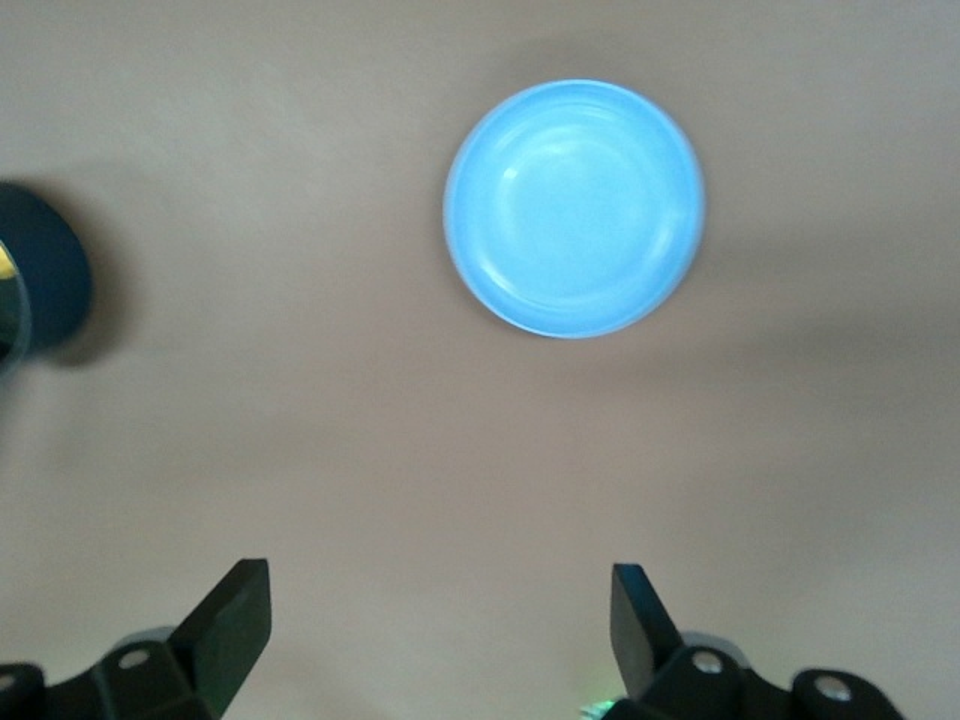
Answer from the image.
How much more forward travel do the fingers need to be level with the light-blue plate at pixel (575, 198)?
Answer:
The light-blue plate: 0.329m.
In the wrist cam, what up/down offset separates the end effector's pointing axis from the light-blue plate?
Answer:
That's 0.156m up, gripper frame.
Tell me whether the light-blue plate sits left of the fingers.
Answer:
No
